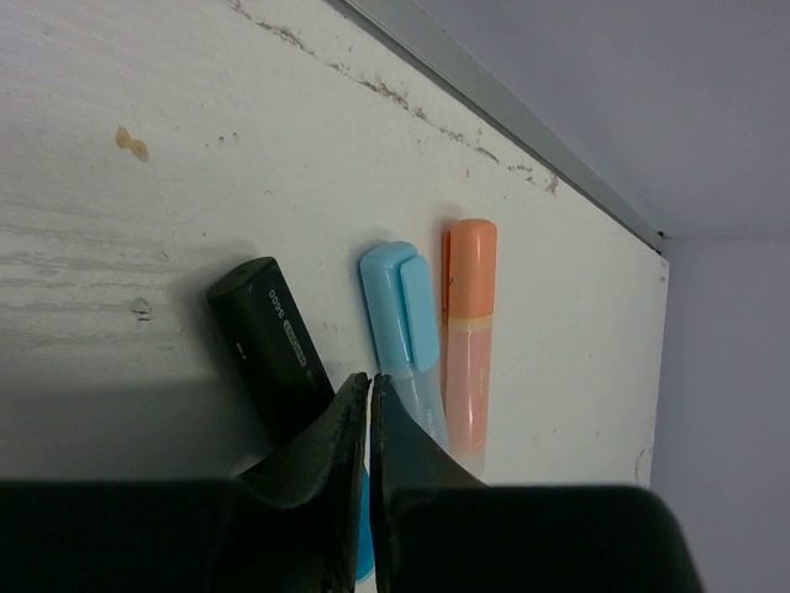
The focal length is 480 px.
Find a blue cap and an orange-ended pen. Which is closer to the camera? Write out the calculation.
Blue cap: pixel (396, 274), depth ≈ 15.8 cm
Orange-ended pen: pixel (473, 235), depth ≈ 19.3 cm
Depths: 15.8 < 19.3
Closer: blue cap
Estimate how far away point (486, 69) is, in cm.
22.9
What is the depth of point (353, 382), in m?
0.131
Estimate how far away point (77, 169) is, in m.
0.095
